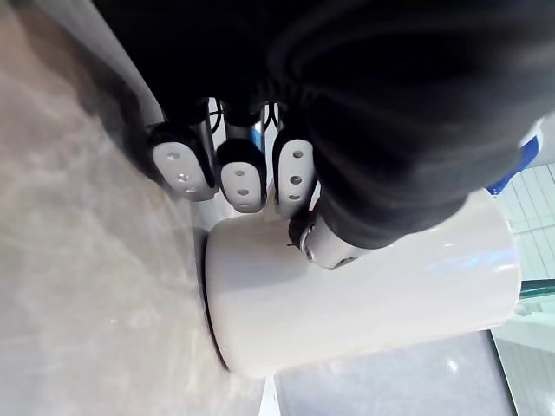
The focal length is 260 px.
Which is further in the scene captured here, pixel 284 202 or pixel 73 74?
pixel 284 202

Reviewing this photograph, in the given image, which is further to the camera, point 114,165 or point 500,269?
point 500,269

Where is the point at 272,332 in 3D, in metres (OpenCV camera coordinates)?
(-0.006, 0.053, 0.121)

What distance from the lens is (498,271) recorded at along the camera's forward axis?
117 millimetres

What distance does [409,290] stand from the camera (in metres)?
0.117

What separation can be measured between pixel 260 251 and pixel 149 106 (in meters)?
0.077

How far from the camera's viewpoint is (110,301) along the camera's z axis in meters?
0.066

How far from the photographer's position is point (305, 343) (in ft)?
0.403

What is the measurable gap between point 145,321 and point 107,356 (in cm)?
1.6

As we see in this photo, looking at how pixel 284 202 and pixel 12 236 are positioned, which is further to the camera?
pixel 284 202

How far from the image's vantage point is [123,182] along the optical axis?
79 millimetres

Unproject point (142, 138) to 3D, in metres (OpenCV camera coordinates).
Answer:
(-0.051, -0.029, 0.094)

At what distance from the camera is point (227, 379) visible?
0.450ft

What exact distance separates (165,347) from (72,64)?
8.5 centimetres

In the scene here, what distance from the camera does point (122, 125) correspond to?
8.3cm

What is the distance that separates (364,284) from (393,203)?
0.064 m

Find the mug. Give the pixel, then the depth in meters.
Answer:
(363, 295), 0.118 meters

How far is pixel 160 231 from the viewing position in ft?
0.310
